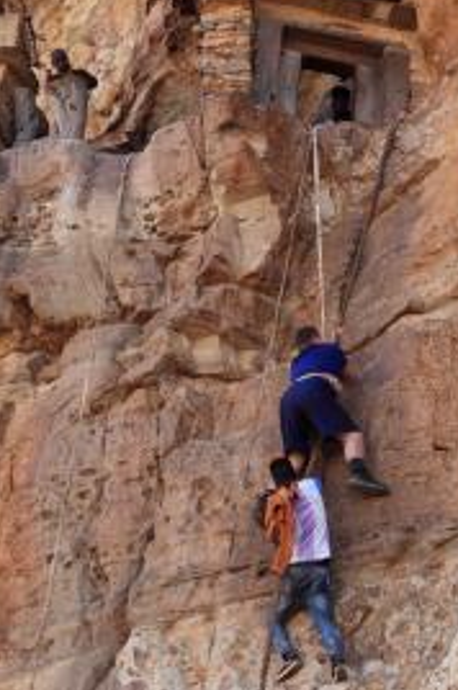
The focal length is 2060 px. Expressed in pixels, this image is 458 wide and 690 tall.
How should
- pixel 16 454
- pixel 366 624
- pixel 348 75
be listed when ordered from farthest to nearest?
pixel 348 75 > pixel 16 454 > pixel 366 624

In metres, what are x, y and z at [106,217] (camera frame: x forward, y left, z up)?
(12.06, 0.72, 0.75)

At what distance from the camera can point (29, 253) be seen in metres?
12.0

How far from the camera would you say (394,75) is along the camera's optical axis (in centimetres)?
1318

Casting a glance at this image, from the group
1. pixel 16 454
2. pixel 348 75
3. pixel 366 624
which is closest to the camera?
pixel 366 624

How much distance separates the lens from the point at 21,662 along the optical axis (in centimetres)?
1023

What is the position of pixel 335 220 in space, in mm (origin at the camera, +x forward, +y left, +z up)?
(11541, -600, 702)

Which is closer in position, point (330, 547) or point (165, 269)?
point (330, 547)

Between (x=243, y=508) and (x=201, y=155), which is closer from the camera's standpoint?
(x=243, y=508)

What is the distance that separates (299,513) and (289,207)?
99.4 inches

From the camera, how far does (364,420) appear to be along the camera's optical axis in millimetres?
10232

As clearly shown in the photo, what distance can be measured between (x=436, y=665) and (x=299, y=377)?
1949 mm

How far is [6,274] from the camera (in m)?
11.9

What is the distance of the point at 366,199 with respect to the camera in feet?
37.8

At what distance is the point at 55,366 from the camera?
38.0 ft

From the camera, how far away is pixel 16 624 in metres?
10.4

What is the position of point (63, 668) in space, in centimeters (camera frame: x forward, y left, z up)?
(995, 79, -155)

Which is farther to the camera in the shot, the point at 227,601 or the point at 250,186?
the point at 250,186

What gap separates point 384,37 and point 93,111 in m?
4.50

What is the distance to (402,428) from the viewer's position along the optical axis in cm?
1003

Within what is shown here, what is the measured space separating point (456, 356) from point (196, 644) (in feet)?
6.15

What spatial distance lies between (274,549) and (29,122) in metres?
6.42

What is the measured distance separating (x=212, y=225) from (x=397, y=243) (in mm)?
1187
